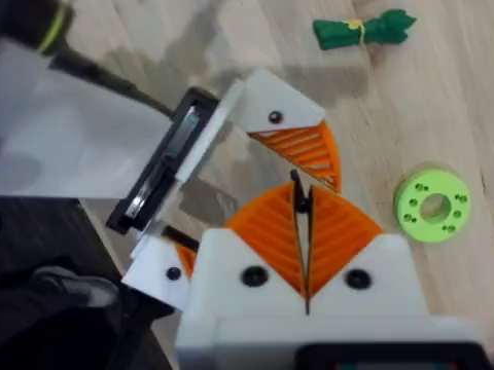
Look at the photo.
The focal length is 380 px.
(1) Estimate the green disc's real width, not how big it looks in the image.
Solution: It measures about 9.0cm.
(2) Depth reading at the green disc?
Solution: I'd say 45.6cm.
